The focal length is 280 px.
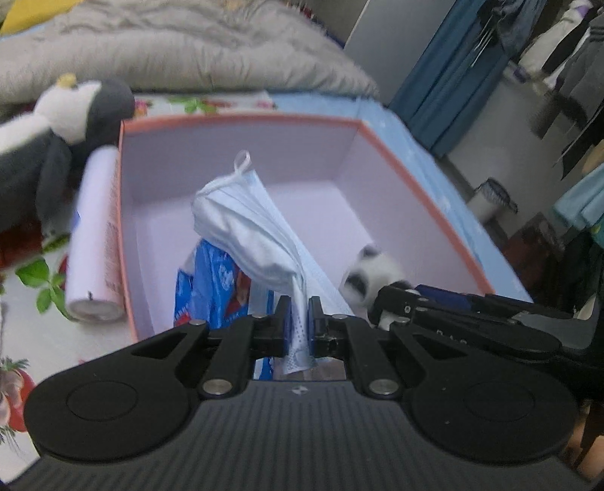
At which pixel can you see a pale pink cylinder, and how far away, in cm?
[96, 234], 21.3 cm

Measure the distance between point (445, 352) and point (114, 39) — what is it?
0.63 m

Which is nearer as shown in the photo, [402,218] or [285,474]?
[285,474]

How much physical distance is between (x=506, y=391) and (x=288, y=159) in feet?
1.15

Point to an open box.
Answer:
(242, 120)

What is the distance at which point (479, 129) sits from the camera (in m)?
1.71

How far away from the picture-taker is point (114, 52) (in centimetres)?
33.8

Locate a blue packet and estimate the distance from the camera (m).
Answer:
[215,283], 0.193 m

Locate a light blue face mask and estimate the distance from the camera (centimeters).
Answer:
(249, 223), 17.3 centimeters

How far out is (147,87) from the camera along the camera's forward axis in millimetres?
409

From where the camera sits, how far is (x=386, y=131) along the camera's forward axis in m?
0.65

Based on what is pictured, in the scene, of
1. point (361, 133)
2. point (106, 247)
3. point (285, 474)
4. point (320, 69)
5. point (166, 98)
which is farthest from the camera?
point (320, 69)

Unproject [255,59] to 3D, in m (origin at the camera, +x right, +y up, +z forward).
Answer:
(-0.097, 0.382, 0.512)

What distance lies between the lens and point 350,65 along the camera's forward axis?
749 millimetres

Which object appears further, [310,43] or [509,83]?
[509,83]

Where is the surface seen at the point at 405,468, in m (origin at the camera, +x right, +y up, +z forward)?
(0.018, -0.039, 0.034)

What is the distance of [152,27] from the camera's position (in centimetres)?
47.5

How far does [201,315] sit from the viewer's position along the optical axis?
0.19m

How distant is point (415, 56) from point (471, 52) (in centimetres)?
53.8

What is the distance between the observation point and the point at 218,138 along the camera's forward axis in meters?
0.28

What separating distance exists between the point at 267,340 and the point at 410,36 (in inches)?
86.68
